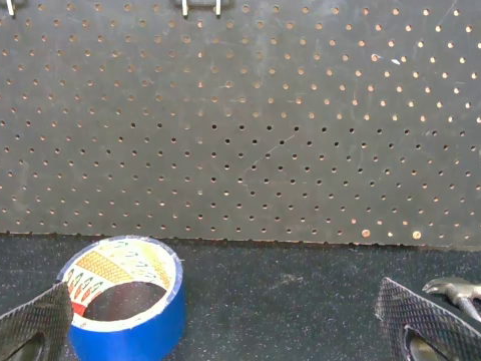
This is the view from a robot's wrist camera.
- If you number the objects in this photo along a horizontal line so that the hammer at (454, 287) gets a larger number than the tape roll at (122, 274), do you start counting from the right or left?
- Left
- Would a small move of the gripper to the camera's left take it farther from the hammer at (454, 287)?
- Yes
